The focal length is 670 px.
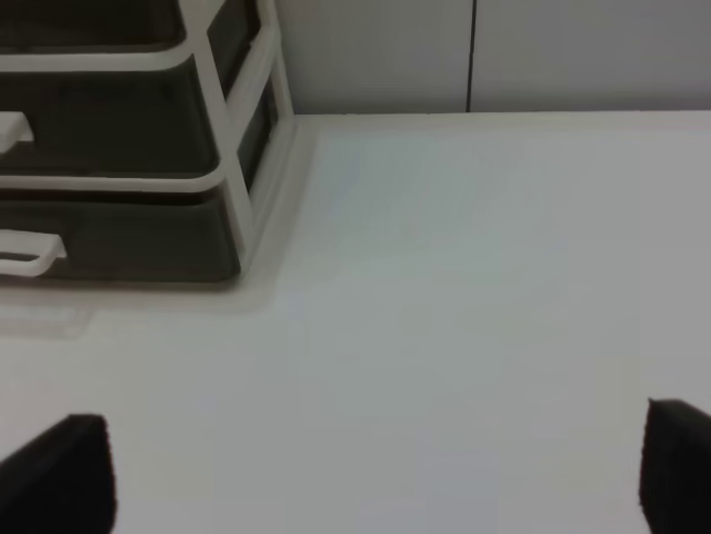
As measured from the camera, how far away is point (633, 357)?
1.453 feet

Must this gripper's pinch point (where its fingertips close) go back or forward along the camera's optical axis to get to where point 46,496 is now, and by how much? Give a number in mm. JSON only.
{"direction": "back", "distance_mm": 25}

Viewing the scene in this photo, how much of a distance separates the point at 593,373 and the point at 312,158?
0.320 metres

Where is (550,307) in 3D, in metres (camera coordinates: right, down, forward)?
(0.140, 0.025, 0.477)

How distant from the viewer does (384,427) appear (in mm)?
420

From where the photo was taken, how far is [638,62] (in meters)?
0.637

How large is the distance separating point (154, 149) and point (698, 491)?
1.274 ft

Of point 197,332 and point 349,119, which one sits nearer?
point 197,332

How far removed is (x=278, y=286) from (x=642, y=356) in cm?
26.1

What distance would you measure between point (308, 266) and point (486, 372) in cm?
16.4

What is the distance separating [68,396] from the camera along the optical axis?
45.7 centimetres

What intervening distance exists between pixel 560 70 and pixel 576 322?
11.57 inches

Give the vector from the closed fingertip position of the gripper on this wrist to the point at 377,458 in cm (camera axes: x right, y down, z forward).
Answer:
(1.0, 8.2, 28.6)

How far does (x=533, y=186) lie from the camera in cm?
57.2

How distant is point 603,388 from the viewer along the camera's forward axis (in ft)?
1.405

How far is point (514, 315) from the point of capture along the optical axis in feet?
1.558

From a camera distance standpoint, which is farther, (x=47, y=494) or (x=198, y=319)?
(x=198, y=319)

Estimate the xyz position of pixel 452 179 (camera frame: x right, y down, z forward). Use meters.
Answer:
(0.087, -0.081, 0.587)

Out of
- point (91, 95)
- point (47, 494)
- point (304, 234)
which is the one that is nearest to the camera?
point (47, 494)

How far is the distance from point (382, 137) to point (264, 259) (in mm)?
188

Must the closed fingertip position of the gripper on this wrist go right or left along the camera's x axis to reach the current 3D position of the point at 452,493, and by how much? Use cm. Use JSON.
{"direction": "right", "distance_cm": 5.2}

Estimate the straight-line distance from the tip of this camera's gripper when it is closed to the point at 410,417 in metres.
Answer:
0.311

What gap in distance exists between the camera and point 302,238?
54.9 centimetres

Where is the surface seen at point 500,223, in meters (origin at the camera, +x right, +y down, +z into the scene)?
(0.119, -0.039, 0.543)

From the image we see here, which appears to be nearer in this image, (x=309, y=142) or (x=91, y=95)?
(x=91, y=95)

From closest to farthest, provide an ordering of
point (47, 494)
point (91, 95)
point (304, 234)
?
1. point (47, 494)
2. point (91, 95)
3. point (304, 234)

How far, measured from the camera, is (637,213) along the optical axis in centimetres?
53.8
